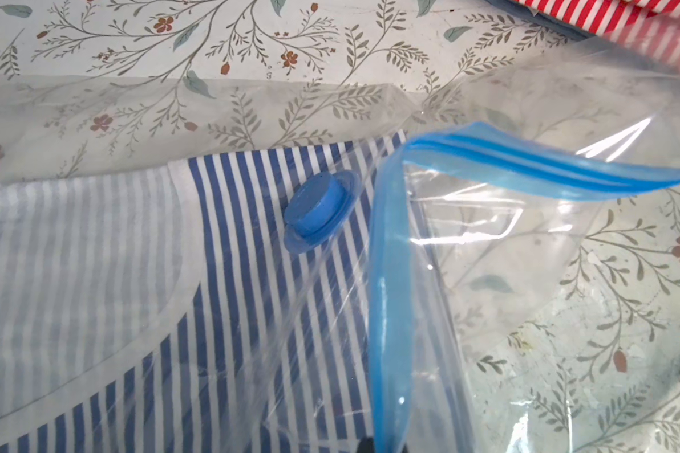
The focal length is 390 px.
- the round blue valve cap longest dimension: 5.8 cm
